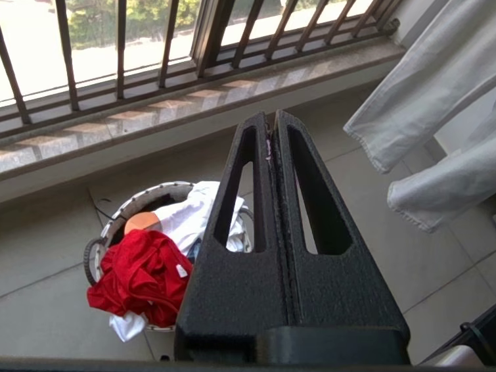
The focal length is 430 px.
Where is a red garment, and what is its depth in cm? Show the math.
Location: (142, 284)
Opposite edges: (130, 310), (155, 231)
Apparent size = √((155 − 130)² + (310 − 231)²) = 83 px
Actual size ≈ 18.2 cm
Distance from the camera = focal length × actual size / apparent size = 430 × 18.2 / 83 = 94.3 cm
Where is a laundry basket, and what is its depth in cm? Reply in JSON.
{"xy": [168, 192], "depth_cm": 116.9}
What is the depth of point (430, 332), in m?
1.513
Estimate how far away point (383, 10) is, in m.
1.652
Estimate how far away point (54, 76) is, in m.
1.123
